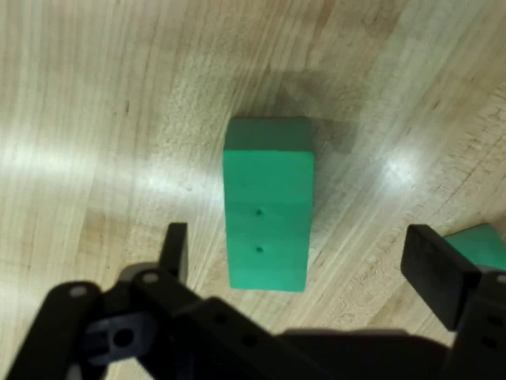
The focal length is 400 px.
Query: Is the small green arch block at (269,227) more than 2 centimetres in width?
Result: yes
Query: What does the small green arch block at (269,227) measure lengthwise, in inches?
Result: about 3.2 inches
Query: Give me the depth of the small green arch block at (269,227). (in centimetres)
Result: about 17.7 centimetres
